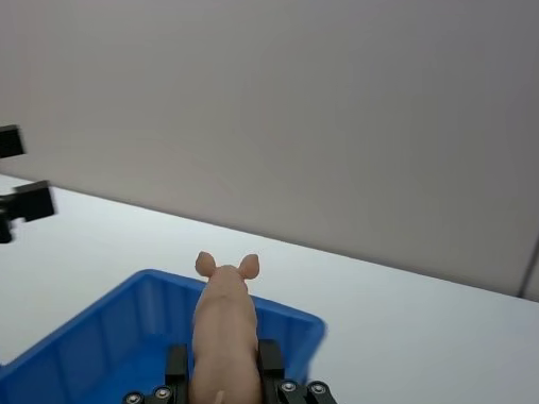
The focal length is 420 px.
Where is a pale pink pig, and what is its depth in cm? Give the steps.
Pixel: (225, 324)
Opposite edges: (192, 347), (256, 347)
Size in pixels = 256 − 192 = 64 px
Real size ≈ 2.4 cm
Depth = focal length × real size ÷ size in pixels = 420 × 2.4 ÷ 64 = 15.8 cm
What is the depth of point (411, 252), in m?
0.517
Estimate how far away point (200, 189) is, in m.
0.660
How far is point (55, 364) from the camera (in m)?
0.313
